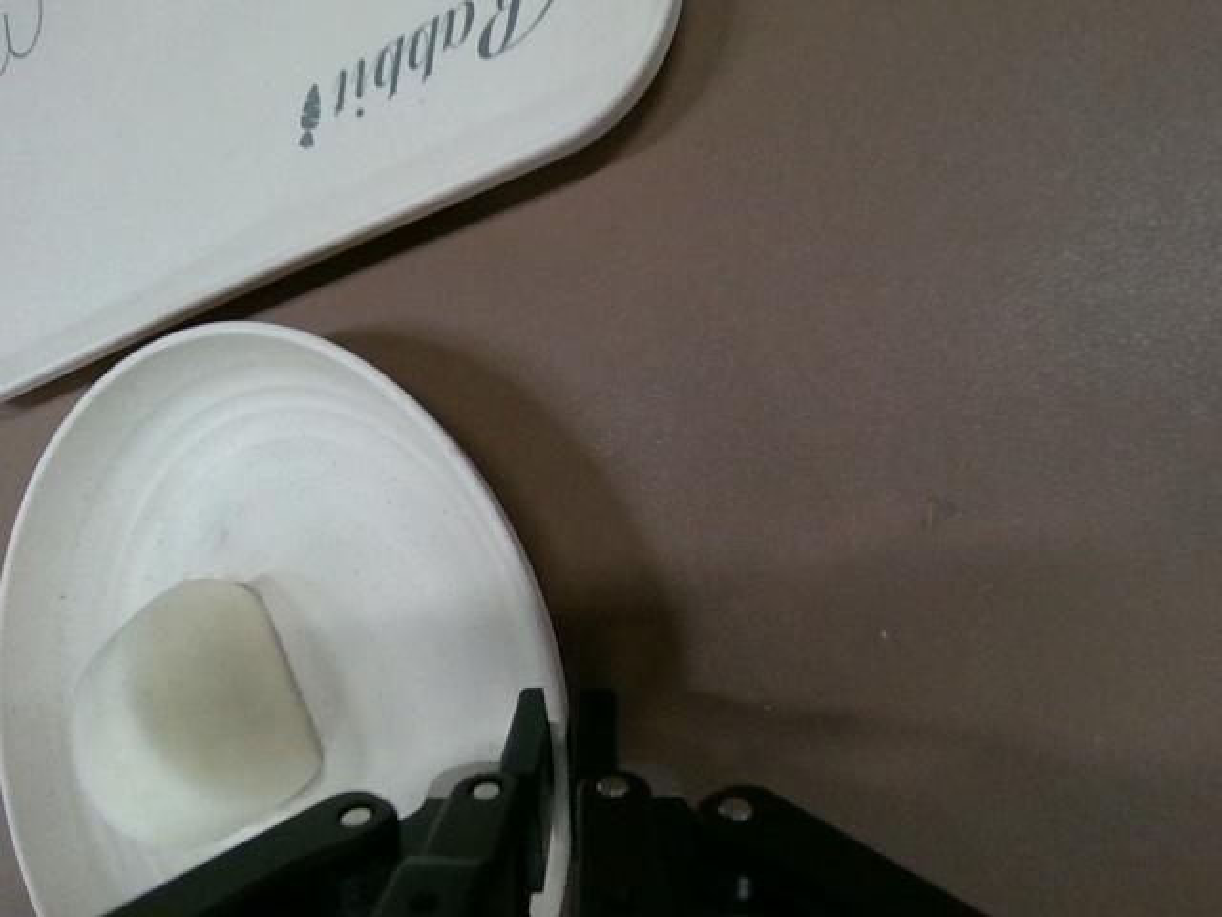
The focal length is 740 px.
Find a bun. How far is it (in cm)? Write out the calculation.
Position in the image: (191, 711)
Opposite edges: (138, 612), (231, 834)
Size in the image = √((231 - 138)² + (834 - 612)²) = 241 px
Actual size ≈ 5.7 cm
Distance from the camera = focal length · actual size / size in the image = 740 · 5.7 / 241 = 17.5 cm
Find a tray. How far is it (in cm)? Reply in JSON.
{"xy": [287, 153], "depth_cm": 20.2}
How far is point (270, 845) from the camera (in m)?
0.103
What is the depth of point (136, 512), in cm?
21.0
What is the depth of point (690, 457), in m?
0.156
